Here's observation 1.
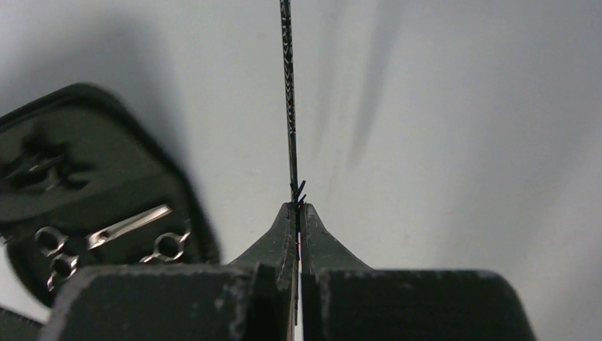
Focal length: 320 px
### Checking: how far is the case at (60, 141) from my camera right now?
roughly 23.4 cm

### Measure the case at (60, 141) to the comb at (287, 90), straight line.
roughly 17.5 cm

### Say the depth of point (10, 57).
roughly 26.3 cm

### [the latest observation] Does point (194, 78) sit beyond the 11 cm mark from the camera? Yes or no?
yes

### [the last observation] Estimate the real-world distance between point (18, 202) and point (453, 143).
roughly 36.0 cm

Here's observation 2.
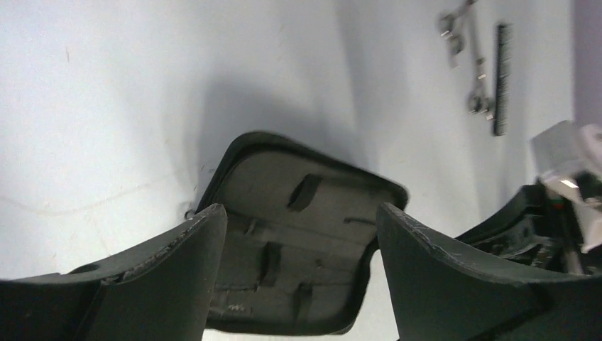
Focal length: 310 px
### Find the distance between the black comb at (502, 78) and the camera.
roughly 48.1 cm

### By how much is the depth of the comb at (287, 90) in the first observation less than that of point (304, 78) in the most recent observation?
8.6 cm

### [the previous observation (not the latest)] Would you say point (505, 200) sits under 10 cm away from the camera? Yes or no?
no

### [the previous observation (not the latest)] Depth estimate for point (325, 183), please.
roughly 24.4 cm

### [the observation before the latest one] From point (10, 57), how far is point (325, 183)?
roughly 28.4 cm

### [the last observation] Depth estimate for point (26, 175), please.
roughly 21.5 cm

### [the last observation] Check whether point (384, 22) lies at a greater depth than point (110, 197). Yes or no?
yes

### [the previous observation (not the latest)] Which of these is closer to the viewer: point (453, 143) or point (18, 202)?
point (453, 143)

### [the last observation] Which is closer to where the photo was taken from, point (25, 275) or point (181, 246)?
point (181, 246)

